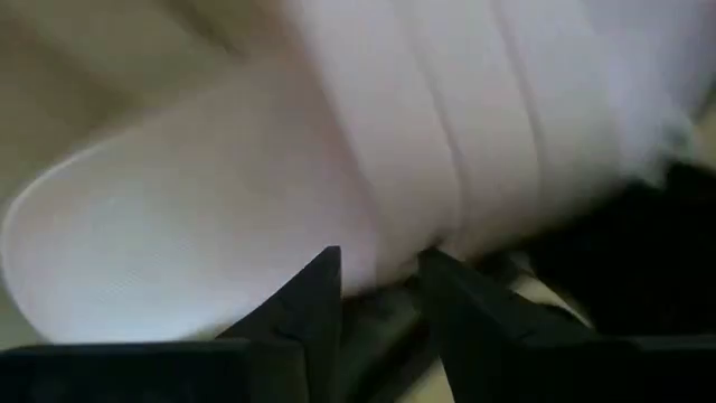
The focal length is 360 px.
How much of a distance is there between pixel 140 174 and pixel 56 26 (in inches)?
2.24

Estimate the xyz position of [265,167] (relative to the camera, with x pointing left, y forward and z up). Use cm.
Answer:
(4.0, 15.9, 1.4)

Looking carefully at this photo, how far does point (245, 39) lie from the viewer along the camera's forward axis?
14.1 cm

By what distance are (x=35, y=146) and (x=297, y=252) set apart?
110 millimetres

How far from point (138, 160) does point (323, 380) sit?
0.400 ft

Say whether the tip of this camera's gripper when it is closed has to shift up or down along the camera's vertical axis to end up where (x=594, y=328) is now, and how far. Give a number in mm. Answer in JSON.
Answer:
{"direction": "down", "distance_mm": 26}

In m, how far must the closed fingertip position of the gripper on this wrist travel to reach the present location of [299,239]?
0.073

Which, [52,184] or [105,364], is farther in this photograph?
[52,184]

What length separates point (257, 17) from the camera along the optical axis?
0.139m

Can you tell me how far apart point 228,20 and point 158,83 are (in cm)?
3.6

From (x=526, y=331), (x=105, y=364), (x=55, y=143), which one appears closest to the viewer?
(x=105, y=364)

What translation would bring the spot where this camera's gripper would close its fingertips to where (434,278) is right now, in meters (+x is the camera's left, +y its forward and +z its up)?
(-0.010, -0.014, -0.002)

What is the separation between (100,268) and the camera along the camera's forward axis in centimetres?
15.6

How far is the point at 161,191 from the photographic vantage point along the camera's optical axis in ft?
0.499

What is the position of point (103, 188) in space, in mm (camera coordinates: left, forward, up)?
(103, 146, 5)

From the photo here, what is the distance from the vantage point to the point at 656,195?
11.1cm

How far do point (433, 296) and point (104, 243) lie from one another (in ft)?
0.459

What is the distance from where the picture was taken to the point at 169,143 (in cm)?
14.7

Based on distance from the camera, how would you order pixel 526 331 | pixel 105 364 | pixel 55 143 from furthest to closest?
pixel 55 143, pixel 526 331, pixel 105 364

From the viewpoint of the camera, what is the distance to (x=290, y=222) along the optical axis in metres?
0.168

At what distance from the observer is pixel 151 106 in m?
0.141

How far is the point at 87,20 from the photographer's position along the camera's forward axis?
0.416ft

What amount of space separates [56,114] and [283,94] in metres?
0.084

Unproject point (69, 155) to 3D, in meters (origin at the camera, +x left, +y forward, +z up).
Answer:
(0.112, 0.140, 0.018)

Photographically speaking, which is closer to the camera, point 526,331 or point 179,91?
point 526,331

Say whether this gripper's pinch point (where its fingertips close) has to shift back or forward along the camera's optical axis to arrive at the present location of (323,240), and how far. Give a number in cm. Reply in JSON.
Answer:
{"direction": "forward", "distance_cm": 6.4}
